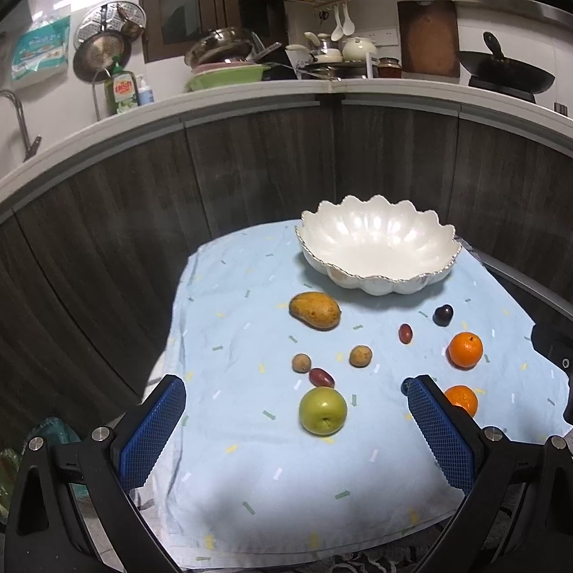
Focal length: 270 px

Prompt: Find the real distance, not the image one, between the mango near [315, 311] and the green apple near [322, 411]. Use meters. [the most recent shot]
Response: About 0.147 metres.

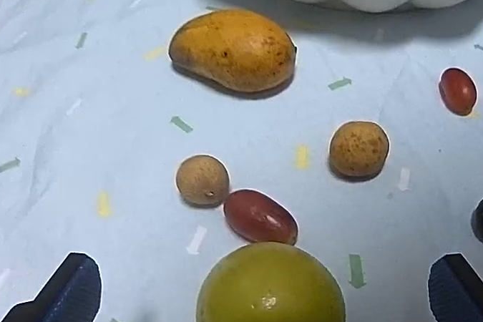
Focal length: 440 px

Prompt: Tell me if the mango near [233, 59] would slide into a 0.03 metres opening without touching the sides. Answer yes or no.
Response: No

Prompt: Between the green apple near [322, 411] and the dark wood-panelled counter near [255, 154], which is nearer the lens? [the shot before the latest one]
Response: It looks like the green apple is nearer.

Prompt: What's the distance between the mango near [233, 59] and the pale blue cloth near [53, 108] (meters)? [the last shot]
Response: Just about 0.115 metres.

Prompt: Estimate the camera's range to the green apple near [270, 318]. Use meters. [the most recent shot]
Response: That's 0.113 metres.

